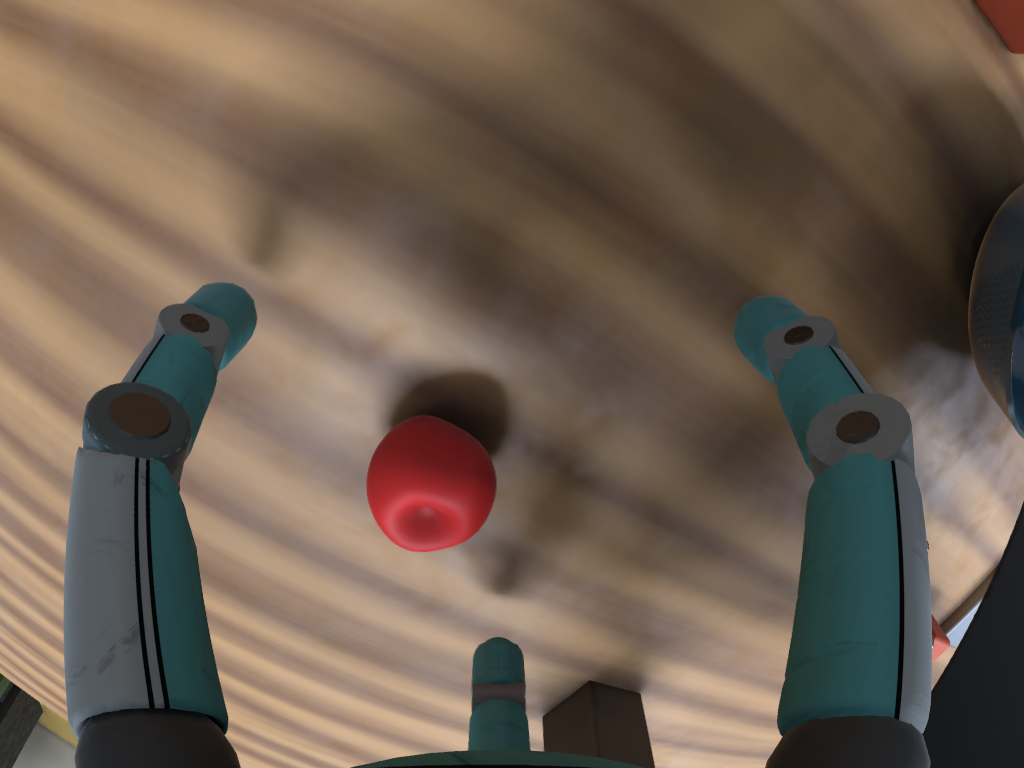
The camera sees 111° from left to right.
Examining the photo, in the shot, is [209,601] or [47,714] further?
[47,714]

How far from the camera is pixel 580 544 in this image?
8.68 inches

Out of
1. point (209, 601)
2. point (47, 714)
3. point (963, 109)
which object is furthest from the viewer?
point (47, 714)

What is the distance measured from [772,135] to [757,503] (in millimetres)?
152

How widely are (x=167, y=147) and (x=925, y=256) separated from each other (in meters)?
0.294

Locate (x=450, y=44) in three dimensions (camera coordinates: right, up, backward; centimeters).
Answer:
(-1.9, 10.5, -14.0)

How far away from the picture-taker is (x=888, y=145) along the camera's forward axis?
0.148 m

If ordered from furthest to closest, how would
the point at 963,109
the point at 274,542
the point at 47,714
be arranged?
the point at 47,714 > the point at 274,542 > the point at 963,109

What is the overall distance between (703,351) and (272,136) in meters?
0.168

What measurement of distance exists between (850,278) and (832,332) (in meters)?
0.082

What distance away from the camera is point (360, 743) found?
30.5 centimetres

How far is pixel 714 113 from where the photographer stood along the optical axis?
0.148 metres

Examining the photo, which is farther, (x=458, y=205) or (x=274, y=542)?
(x=274, y=542)

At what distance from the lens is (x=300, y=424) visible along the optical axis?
19.5cm

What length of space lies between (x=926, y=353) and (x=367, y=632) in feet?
0.989

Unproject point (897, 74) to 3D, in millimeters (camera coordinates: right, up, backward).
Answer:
(144, 115, -136)

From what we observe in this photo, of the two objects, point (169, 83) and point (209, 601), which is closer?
point (169, 83)

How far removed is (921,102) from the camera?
14.0 cm

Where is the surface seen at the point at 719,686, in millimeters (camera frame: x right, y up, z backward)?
(130, -189, -276)

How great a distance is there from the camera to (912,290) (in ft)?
0.563

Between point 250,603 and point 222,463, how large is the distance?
3.61 inches

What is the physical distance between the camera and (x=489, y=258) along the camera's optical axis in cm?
16.9

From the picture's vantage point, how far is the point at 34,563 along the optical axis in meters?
0.243
